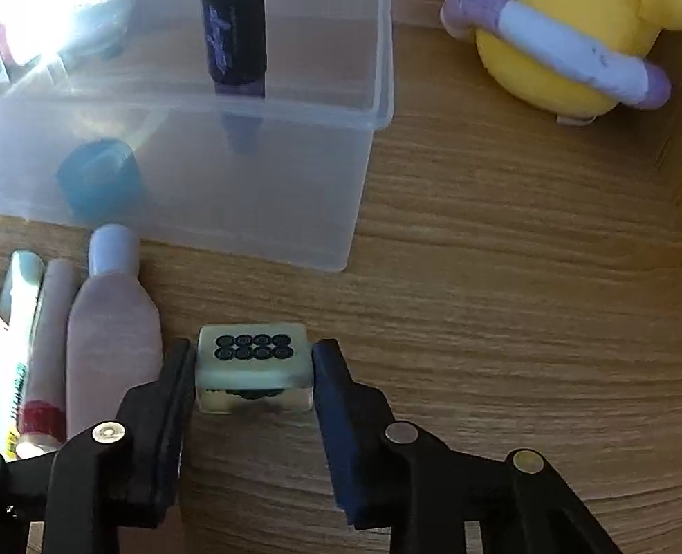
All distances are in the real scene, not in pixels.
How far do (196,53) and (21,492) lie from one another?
271 millimetres

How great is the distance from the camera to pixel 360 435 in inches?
3.16

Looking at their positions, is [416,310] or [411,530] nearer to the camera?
[411,530]

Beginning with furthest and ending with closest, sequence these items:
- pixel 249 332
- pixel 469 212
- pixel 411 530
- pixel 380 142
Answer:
pixel 380 142
pixel 469 212
pixel 249 332
pixel 411 530

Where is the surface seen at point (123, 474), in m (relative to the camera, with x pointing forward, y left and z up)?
(0.064, 0.037, -0.037)

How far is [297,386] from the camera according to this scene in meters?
0.116

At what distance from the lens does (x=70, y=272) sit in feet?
0.472

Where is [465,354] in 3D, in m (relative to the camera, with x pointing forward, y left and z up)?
(0.150, -0.046, -0.028)

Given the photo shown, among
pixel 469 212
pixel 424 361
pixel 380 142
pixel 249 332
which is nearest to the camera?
pixel 249 332

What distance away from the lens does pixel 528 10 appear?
176 mm

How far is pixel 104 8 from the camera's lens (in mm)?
212

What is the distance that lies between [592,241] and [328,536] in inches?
6.98

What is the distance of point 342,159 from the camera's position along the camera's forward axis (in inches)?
4.71

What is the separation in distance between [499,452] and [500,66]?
0.719 ft

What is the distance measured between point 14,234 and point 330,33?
212 millimetres

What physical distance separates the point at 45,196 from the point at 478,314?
0.620ft

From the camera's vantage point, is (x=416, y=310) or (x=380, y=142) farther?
(x=380, y=142)

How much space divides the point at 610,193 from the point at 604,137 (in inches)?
2.55

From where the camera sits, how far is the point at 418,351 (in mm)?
150

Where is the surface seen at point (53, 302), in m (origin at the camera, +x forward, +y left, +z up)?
(0.129, 0.103, -0.011)

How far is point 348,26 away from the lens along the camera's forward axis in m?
0.223

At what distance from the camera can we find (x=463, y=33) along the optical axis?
256mm

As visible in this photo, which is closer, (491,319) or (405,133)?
(491,319)
